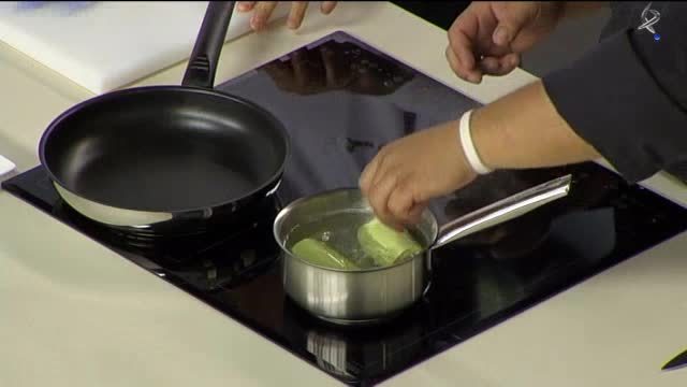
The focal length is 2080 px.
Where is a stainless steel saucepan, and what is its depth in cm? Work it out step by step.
Pixel: (390, 278)
Edge pixels: (284, 285), (566, 195)
Apparent size = sqrt((566 - 284)**2 + (285 - 195)**2) = 296 px
Actual size ~ 28.1 cm
Depth = focal length * actual size / apparent size = 2080 * 28.1 / 296 = 197.5 cm
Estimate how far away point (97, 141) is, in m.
2.229
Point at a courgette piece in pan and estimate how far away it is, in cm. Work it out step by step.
Pixel: (321, 255)
Edge pixels: (293, 245), (357, 268)
Apparent size = sqrt((357 - 293)**2 + (268 - 245)**2) = 68 px
Actual size ~ 6.6 cm
Depth = focal length * actual size / apparent size = 2080 * 6.6 / 68 = 201.9 cm
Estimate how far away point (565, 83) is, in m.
1.852
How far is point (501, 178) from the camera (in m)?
2.224
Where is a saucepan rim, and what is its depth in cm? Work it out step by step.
Pixel: (348, 271)
Edge pixels: (273, 224), (432, 245)
Apparent size = sqrt((432 - 273)**2 + (245 - 224)**2) = 160 px
Actual size ~ 15.7 cm
Depth = focal length * actual size / apparent size = 2080 * 15.7 / 160 = 204.1 cm
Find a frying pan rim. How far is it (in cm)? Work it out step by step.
Pixel: (165, 89)
Edge pixels: (41, 134), (290, 145)
Apparent size = sqrt((290 - 41)**2 + (145 - 134)**2) = 249 px
Actual size ~ 26.2 cm
Depth = focal length * actual size / apparent size = 2080 * 26.2 / 249 = 218.9 cm
